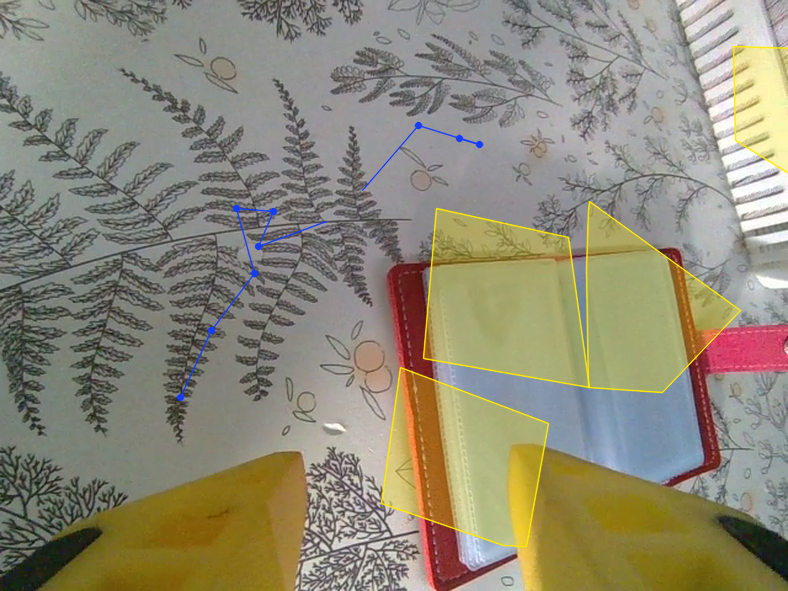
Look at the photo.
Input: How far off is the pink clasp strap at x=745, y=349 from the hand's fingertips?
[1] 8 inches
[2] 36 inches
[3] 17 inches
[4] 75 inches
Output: 1
